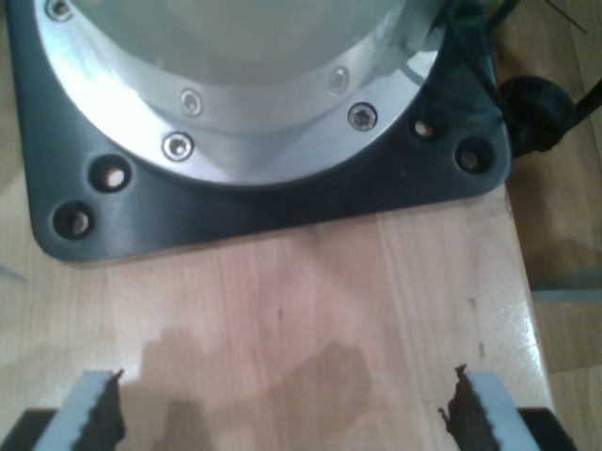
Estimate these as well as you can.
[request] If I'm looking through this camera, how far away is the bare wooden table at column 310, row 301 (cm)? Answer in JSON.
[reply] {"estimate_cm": 17.8}
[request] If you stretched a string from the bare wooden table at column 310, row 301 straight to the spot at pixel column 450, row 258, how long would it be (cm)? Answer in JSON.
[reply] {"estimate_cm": 4.6}
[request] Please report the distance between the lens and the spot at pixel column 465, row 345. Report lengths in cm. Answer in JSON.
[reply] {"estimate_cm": 17.8}
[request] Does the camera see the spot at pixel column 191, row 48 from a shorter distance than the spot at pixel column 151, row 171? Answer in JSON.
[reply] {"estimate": true}
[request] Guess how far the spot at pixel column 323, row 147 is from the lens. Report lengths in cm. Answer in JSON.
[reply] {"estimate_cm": 16.7}
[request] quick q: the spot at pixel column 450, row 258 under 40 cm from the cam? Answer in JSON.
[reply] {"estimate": true}
